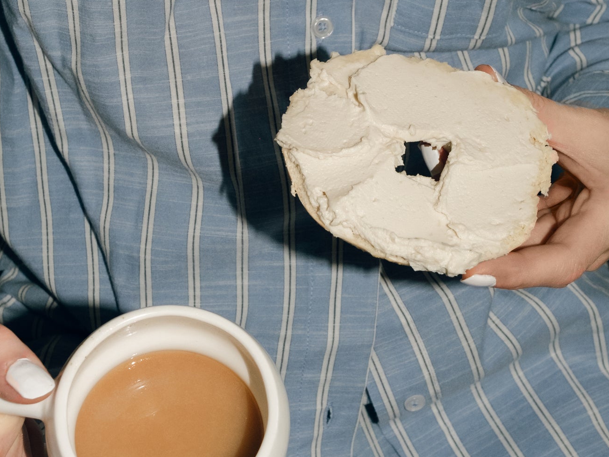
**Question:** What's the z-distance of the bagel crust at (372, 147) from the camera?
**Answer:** 609 mm

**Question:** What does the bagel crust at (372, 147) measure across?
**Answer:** 110 mm

